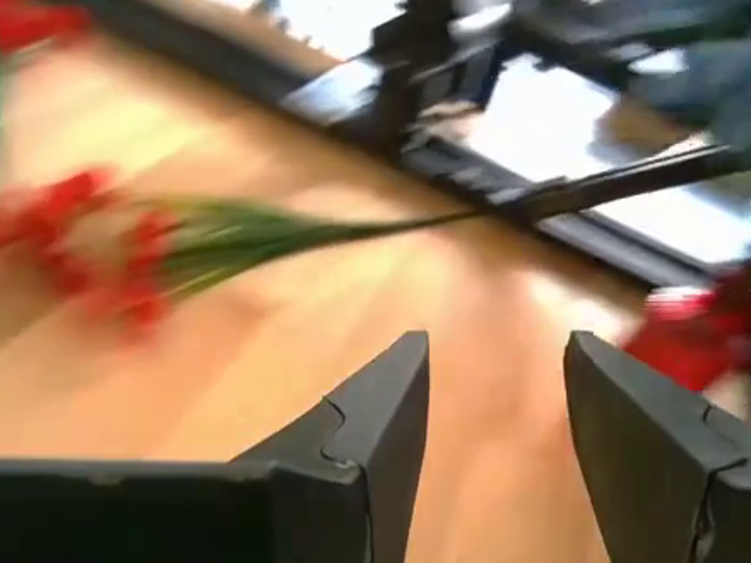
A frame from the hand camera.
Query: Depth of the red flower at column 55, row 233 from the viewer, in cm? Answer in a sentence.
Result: From the lens, the red flower at column 55, row 233 is about 30.6 centimetres away.
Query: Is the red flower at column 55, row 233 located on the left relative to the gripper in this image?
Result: yes
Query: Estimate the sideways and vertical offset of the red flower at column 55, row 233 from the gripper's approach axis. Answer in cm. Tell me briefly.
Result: Move 22.2 centimetres left and 3.3 centimetres down.
